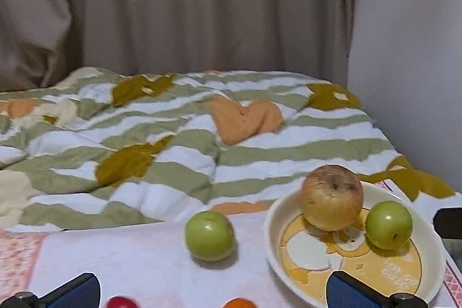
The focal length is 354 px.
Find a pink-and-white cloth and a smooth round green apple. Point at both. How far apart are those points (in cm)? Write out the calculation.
Pink-and-white cloth: pixel (148, 268), depth ≈ 36.0 cm
Smooth round green apple: pixel (209, 235), depth ≈ 34.6 cm
Difference in the image plane ≈ 7.4 cm
Depth difference = 36.0 - 34.6 = 1.4 cm
Straight-line distance = sqrt(difference in the image plane^2 + depth difference^2) = sqrt(7.4^2 + 1.4^2) = 7.5 cm
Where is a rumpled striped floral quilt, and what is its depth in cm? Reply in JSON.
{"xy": [119, 150], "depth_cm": 85.4}
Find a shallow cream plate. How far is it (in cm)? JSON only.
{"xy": [273, 250], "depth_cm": 34.3}
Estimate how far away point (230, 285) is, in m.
0.344
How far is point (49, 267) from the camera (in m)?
0.360
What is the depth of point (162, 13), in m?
1.254
